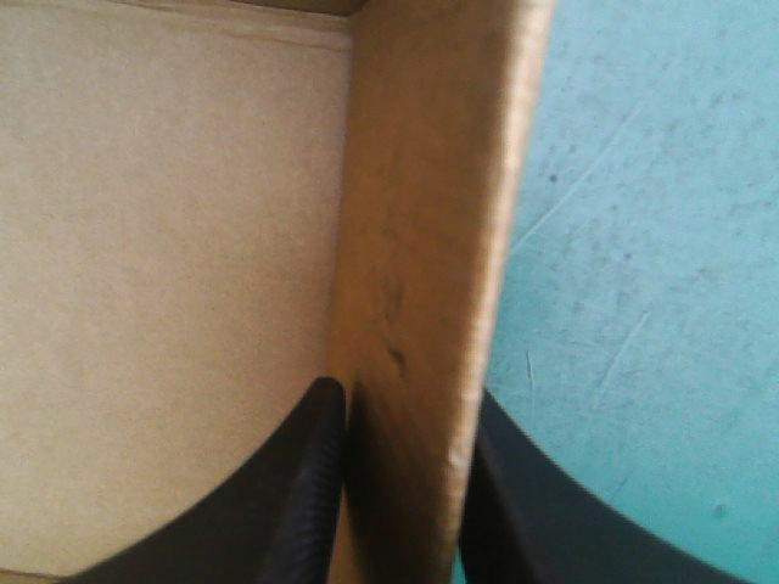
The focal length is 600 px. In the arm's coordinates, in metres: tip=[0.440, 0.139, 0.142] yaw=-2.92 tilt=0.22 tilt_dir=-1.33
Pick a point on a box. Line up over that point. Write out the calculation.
Box: pixel (157, 245)
Going straight down, the gripper lands at: (393, 346)
Offset right in the picture: about -0.067 m
Offset up in the picture: about 0.029 m
Picture right, in the arm's axes = (cos(yaw), sin(yaw)) = (cos(-2.92), sin(-2.92)) = (-0.976, -0.220)
Picture up, in the arm's axes = (-sin(yaw), cos(yaw)) = (0.220, -0.976)
Move = offset right * picture right + offset up * picture up = -0.067 * (-0.976, -0.220) + 0.029 * (0.220, -0.976) = (0.072, -0.014) m
Target = tip + move = (0.440, 0.139) + (0.072, -0.014) = (0.512, 0.125) m
Distance to move = sqrt(0.072^2 + (-0.014)^2) = 0.073 m
Lined up already (within 0.02 m)? 0.073 >= 0.02, so no
